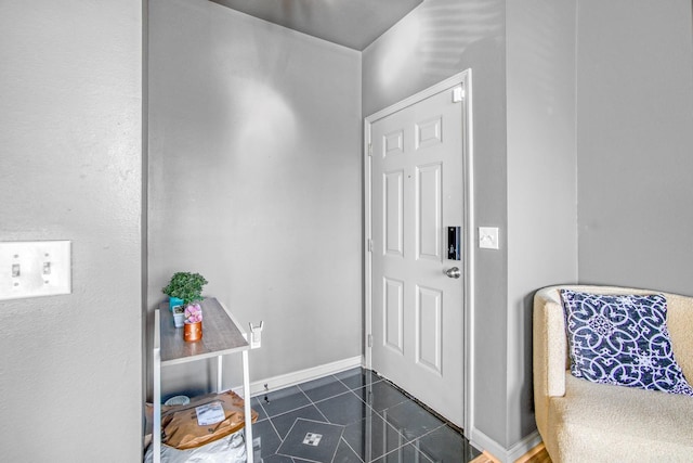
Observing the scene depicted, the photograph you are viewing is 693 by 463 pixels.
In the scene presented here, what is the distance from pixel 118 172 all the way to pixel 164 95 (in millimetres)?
1541

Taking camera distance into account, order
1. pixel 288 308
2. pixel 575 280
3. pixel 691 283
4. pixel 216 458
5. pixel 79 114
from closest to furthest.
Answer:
pixel 79 114 < pixel 216 458 < pixel 691 283 < pixel 575 280 < pixel 288 308

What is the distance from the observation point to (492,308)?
5.69 ft

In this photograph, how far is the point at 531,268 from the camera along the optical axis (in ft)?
5.78

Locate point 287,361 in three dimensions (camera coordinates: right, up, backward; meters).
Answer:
(-0.45, -0.99, -2.46)

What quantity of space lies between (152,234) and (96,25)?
147 cm

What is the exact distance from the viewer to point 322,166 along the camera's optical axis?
2615mm

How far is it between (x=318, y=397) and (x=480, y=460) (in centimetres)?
108

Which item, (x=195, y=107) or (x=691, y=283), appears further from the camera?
(x=195, y=107)

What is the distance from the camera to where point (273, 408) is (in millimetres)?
2160

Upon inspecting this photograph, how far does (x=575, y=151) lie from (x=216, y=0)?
254 cm

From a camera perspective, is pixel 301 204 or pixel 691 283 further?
pixel 301 204

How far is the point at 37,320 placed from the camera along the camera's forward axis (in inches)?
28.6

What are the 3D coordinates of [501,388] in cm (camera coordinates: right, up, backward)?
(80, -81, -167)

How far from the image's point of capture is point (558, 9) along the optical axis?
1.92 metres

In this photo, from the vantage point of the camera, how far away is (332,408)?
2.16 metres

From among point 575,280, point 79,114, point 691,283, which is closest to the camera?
point 79,114

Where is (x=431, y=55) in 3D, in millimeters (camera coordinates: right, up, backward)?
(555, 1145, -2111)

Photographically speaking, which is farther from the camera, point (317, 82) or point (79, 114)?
point (317, 82)

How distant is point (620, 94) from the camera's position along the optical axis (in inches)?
72.3

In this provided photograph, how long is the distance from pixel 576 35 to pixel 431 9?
913 mm

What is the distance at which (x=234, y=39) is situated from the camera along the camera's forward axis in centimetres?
226

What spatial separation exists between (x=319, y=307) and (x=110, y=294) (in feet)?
6.27
